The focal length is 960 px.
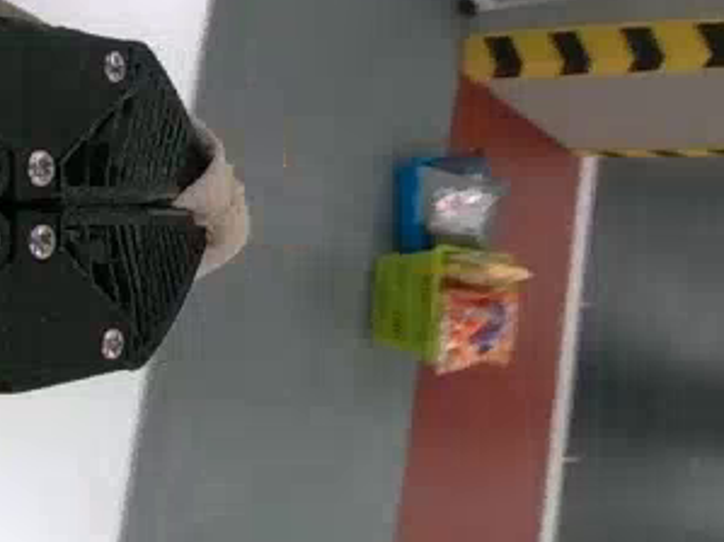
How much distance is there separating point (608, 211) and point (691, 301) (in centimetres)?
112.5

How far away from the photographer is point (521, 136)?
2761mm

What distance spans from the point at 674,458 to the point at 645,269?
946mm

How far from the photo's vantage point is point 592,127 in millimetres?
2741

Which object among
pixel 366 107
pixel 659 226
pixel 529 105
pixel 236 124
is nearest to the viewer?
pixel 236 124

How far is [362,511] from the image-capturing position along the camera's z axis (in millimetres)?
2199

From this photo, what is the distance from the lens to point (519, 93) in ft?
8.354

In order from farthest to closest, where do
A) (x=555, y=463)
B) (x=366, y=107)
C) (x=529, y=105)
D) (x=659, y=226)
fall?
(x=659, y=226)
(x=555, y=463)
(x=529, y=105)
(x=366, y=107)

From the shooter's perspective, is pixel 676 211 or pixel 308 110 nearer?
pixel 308 110

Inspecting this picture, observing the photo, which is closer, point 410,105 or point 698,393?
point 410,105

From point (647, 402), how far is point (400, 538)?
175.6cm

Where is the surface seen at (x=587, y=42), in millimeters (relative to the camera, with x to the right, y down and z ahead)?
(548, -562, 2256)

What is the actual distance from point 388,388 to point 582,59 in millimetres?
924

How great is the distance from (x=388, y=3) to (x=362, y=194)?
45.6cm

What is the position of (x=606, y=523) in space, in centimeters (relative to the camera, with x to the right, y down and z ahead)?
(88.6, 92.1, 343.4)

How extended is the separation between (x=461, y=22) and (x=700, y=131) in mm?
764

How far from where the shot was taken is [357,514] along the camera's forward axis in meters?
2.182

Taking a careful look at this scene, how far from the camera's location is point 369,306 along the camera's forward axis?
2186mm

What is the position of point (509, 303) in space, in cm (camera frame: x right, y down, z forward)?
(33.5, 7.4, 214.9)

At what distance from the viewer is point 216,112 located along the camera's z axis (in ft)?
5.834

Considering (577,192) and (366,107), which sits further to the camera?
(577,192)

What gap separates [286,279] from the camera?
1959mm

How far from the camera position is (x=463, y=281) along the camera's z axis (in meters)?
2.118
